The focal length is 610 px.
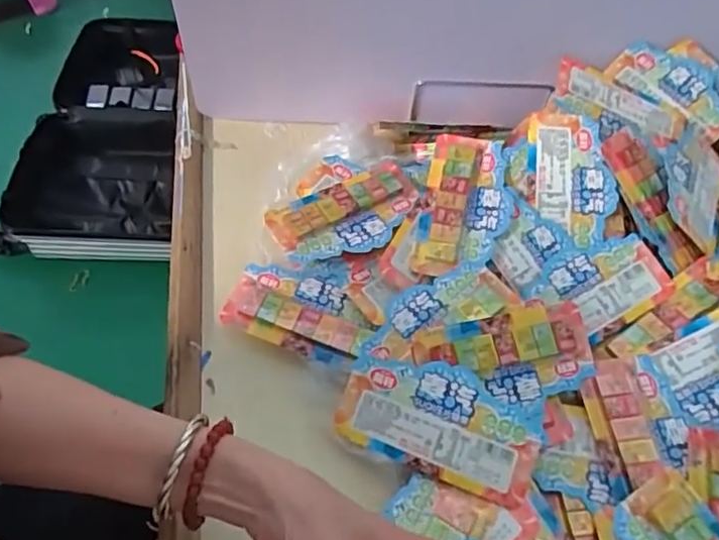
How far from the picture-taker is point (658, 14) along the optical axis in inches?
22.76

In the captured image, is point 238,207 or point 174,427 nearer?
point 174,427

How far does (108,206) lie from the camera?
1379 millimetres

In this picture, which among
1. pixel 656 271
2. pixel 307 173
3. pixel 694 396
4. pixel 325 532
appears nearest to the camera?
pixel 325 532

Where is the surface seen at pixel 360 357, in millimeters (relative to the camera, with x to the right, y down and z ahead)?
(0, 69, 509)

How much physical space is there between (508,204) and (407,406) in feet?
0.684

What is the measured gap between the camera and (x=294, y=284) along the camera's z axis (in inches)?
21.75

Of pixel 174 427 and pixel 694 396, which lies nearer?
pixel 174 427

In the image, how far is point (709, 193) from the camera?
0.586m

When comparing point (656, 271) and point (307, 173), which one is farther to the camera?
point (307, 173)

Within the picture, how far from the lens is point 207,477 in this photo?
0.377 meters

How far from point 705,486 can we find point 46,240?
118.5cm

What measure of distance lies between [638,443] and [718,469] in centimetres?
5.2

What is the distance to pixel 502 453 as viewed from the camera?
467mm

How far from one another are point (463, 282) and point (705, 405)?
204 millimetres

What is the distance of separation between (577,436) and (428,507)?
0.133 metres

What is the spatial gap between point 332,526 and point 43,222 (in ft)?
3.925

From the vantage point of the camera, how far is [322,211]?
1.806 ft

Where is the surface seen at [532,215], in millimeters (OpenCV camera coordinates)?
(157, -52, 563)

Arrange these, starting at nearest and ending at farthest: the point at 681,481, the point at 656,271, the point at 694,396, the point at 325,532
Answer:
the point at 325,532, the point at 681,481, the point at 694,396, the point at 656,271

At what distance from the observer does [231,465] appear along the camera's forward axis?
14.76 inches

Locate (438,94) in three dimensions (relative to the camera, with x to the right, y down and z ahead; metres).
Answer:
(0.085, -0.193, 0.656)

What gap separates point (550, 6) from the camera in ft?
1.852
